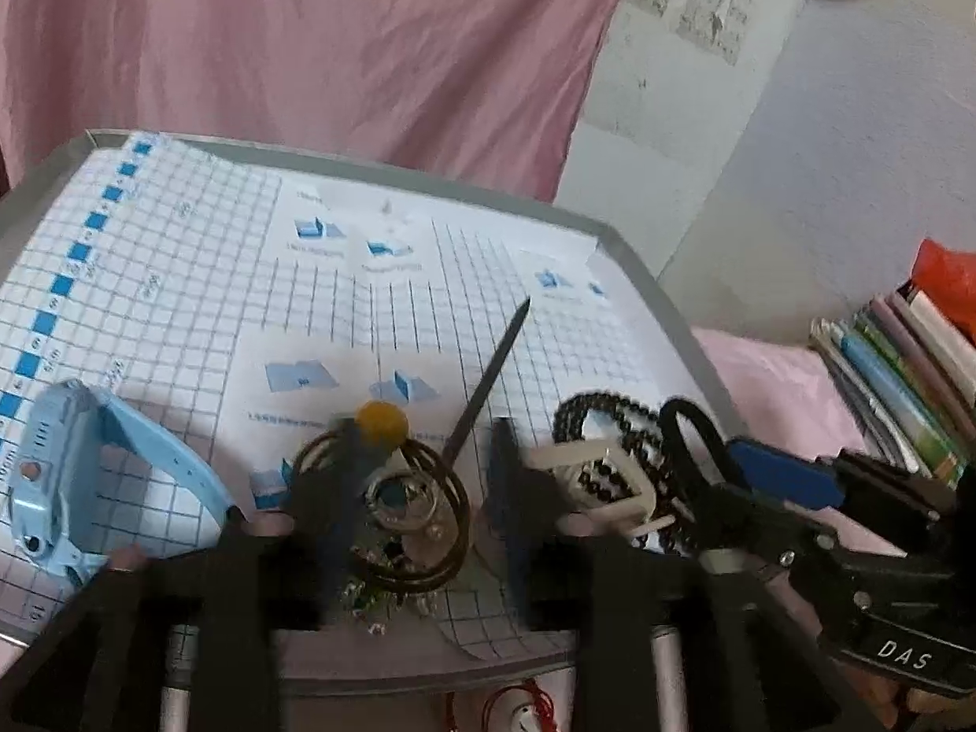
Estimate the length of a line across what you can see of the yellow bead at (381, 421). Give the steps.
Actual span: about 1.8 cm
Endpoints: (359, 409), (408, 437)
Apparent span = sqrt((408 - 359)^2 + (437 - 409)^2) = 56 px
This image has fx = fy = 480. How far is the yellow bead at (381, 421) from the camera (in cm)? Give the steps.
Depth = focal length * actual span / apparent span = 480 * 1.8 / 56 = 15.4 cm
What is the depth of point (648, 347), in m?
0.261
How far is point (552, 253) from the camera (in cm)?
31.7
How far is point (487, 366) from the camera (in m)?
0.216
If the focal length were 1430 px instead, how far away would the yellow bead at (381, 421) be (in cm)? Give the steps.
Depth = focal length * actual span / apparent span = 1430 * 1.8 / 56 = 46.0 cm
